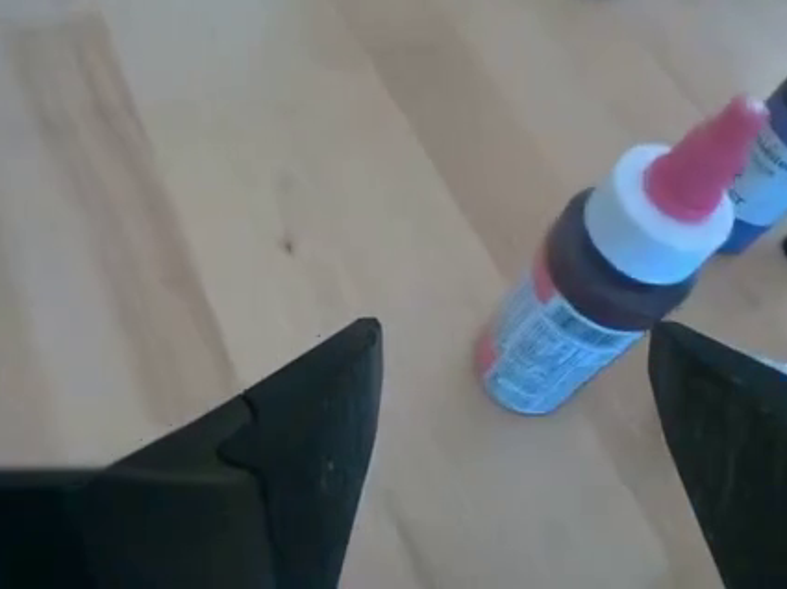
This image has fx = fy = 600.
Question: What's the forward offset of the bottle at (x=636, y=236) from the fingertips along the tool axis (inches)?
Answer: about 0.7 in

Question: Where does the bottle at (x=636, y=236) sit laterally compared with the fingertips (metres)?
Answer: right 0.023 m

